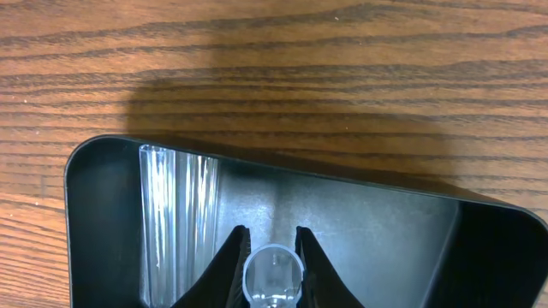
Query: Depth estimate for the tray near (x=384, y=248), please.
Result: Approximately 15.3 centimetres.
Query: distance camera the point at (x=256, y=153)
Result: Approximately 14.6 centimetres.
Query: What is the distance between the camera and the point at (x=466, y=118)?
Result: Approximately 13.5 centimetres.
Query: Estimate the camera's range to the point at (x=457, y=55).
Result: Approximately 12.9 centimetres.
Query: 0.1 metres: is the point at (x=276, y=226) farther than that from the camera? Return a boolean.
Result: True
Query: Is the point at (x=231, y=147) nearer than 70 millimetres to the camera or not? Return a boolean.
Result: False
